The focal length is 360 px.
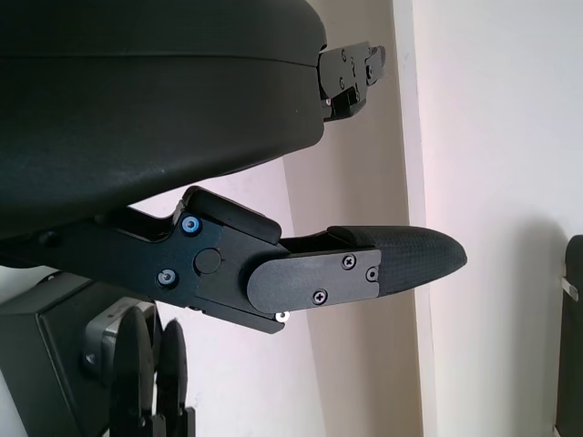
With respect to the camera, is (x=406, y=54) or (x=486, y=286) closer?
(x=406, y=54)

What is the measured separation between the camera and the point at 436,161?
576 mm

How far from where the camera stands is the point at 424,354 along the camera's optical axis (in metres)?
0.588

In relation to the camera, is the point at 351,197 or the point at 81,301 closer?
the point at 81,301

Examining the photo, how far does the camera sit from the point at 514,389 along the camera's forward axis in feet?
2.289

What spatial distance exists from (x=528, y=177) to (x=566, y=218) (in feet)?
0.334

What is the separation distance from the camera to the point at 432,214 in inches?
23.71

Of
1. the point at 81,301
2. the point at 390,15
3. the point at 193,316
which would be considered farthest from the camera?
the point at 390,15

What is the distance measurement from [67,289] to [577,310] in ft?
2.496

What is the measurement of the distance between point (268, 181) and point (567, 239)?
1.713 ft

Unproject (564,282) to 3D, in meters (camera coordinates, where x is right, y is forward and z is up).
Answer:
(0.484, 0.626, -0.120)

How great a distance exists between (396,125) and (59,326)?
0.479m

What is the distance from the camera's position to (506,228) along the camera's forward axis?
0.605 metres

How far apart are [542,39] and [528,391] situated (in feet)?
2.099

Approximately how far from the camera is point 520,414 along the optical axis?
0.714m

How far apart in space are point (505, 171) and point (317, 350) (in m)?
0.433

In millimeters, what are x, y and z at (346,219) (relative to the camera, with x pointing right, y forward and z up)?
(89, 570, -7)

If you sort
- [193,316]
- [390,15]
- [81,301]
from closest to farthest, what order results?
[81,301] → [193,316] → [390,15]

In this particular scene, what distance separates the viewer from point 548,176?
57.7cm

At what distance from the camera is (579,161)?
568 millimetres

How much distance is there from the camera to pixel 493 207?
595 mm

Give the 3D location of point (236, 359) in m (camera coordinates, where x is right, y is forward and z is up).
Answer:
(-0.063, 0.411, -0.166)
